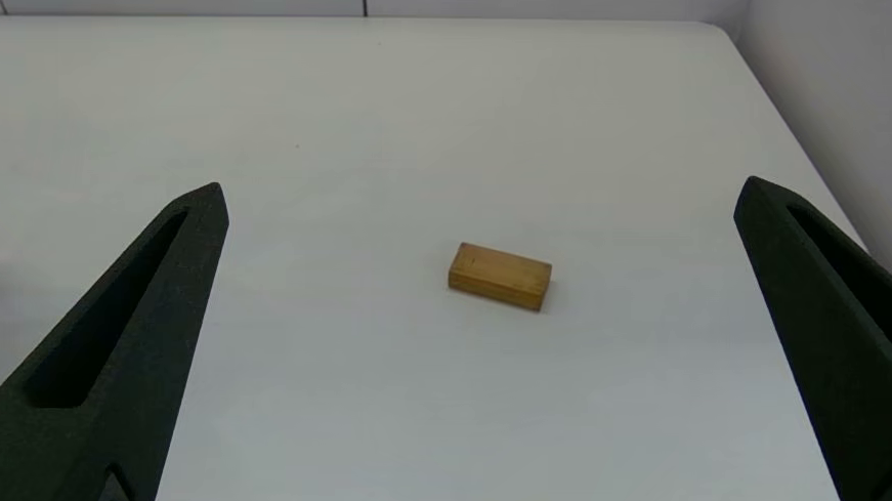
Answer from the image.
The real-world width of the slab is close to 0.029 m.
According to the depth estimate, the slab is 0.371 m from the camera.
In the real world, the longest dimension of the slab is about 0.056 m.
